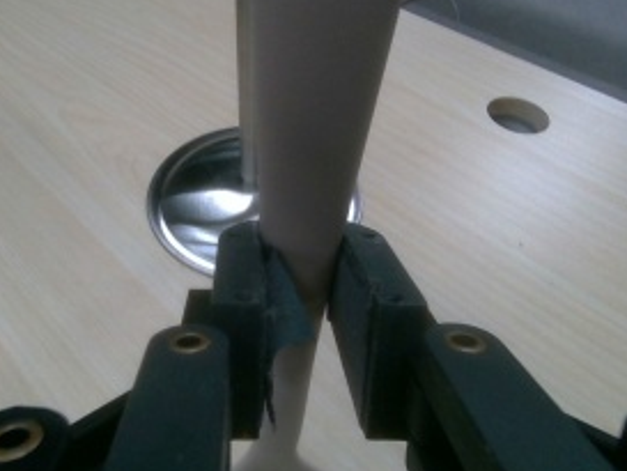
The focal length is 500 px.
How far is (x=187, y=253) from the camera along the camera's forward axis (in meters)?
0.305

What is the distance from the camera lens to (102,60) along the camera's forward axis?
0.430m

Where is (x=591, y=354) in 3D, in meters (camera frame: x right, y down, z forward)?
(0.152, 0.066, 0.297)

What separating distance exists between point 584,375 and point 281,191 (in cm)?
26.9

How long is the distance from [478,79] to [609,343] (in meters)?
0.258

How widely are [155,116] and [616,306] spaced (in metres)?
0.342

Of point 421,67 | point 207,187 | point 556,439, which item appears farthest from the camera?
point 421,67

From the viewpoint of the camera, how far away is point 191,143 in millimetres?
362

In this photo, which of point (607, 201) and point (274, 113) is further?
point (607, 201)

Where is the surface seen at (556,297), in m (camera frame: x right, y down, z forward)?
(0.144, 0.037, 0.319)

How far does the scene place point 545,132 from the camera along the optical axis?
16.62 inches

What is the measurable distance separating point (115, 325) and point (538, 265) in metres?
0.260

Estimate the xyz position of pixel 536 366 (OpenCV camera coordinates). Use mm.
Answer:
(119, 71, 289)

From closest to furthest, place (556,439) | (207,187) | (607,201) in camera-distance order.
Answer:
1. (556,439)
2. (207,187)
3. (607,201)

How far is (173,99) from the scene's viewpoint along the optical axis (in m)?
0.403

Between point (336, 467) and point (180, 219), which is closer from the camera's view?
point (336, 467)

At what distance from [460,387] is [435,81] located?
0.429 metres

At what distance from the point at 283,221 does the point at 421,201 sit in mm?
282

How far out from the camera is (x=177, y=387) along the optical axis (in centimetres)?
6.1

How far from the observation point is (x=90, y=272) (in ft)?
0.962

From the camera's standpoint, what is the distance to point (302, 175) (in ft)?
0.256

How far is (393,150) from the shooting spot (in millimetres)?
388
